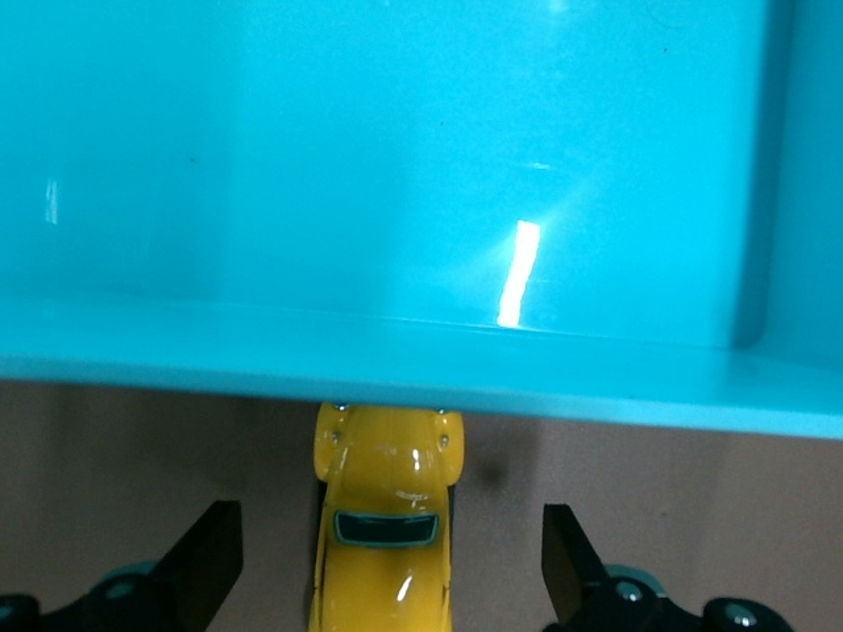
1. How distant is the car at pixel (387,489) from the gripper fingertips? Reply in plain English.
0.9 inches from the fingertips.
